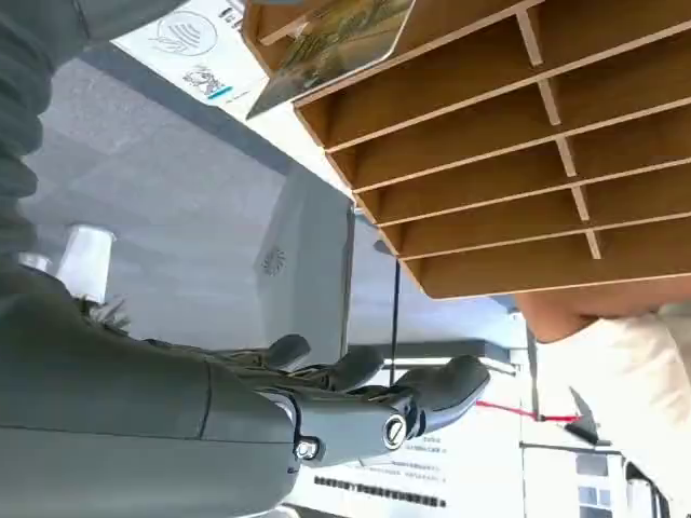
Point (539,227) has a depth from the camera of 0.209 metres.
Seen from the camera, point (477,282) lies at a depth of 0.248 metres.
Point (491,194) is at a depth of 0.201 metres.
